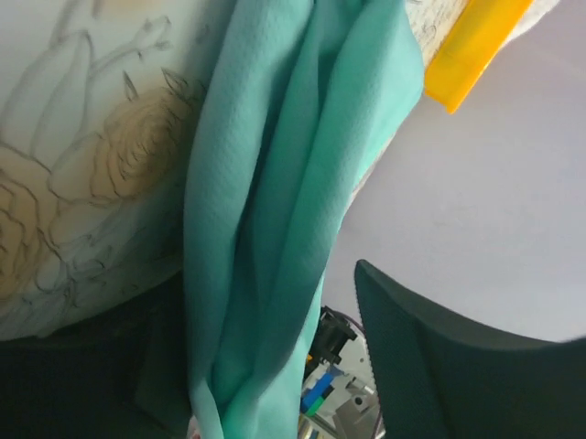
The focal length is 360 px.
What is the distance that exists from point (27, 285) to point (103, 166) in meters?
0.028

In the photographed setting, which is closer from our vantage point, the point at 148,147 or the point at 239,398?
the point at 148,147

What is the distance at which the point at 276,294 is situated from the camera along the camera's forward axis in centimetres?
10.1

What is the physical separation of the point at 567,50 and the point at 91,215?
0.782 meters

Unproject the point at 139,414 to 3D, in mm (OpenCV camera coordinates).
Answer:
(-32, 42, 78)

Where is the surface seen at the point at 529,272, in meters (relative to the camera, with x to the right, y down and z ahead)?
(0.506, 0.103, 0.737)

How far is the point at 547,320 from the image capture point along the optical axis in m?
0.754

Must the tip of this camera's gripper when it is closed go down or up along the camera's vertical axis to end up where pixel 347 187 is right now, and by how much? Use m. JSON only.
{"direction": "up", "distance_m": 0.027}

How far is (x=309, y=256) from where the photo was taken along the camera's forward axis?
95 mm

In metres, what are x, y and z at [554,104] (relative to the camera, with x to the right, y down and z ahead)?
(0.473, -0.208, 0.625)

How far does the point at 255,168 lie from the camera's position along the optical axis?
0.310 ft

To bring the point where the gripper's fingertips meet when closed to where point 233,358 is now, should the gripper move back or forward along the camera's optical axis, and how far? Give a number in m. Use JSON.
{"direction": "back", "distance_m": 0.035}

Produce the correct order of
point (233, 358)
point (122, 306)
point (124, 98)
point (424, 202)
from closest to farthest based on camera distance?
point (124, 98), point (122, 306), point (233, 358), point (424, 202)

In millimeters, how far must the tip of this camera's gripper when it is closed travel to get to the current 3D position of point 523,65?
697

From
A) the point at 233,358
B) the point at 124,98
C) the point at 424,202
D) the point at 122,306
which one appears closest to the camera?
the point at 124,98

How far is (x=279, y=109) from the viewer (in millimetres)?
90

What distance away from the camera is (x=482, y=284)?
2.582 ft

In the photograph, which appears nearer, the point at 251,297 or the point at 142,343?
the point at 142,343

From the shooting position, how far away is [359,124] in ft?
0.283

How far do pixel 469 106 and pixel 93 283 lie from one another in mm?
749

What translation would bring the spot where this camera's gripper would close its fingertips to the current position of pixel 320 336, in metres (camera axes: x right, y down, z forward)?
(0.062, 0.177, 0.467)

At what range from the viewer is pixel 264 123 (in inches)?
3.34

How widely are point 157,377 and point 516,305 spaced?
2.879ft

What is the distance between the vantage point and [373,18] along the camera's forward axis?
0.084 m

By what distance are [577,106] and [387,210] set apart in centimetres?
38.0

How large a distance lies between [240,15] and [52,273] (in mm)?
65
